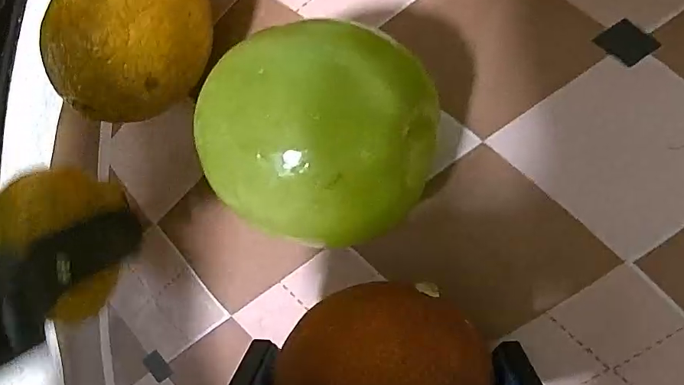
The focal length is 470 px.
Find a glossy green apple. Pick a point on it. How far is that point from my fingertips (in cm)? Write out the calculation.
Where the fingertips would meet: pixel (387, 359), depth ≈ 12.9 cm
Glossy green apple: pixel (317, 119), depth ≈ 9.0 cm
Forward = object depth - fingertip depth = 9.0 - 12.9 = -3.9 cm
Right of the fingertips ≈ -1.4 cm
Down from the fingertips ≈ -5.8 cm
Straight-line distance = sqrt(forward^2 + right^2 + down^2) = sqrt((-3.9)^2 + (-1.4)^2 + (-5.8)^2) = 7.1 cm
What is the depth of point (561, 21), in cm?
11.5
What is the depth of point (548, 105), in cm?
11.8
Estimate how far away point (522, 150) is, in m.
0.12
